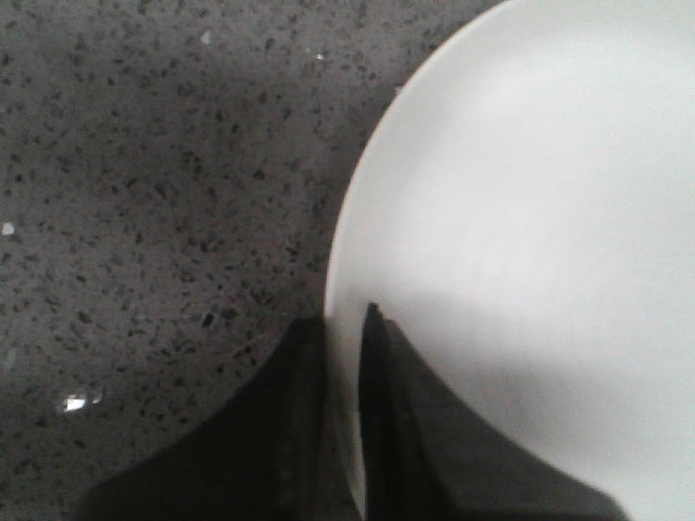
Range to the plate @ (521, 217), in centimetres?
Approx. 15.0 centimetres.

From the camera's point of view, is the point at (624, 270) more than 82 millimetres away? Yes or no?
Yes.

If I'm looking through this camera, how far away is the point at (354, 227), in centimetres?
Approx. 13.8 centimetres.

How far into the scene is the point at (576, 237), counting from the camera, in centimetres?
Approx. 15.3 centimetres.

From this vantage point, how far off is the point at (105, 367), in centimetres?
Approx. 12.5 centimetres.

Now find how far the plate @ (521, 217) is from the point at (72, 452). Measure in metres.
Approx. 0.127 metres.

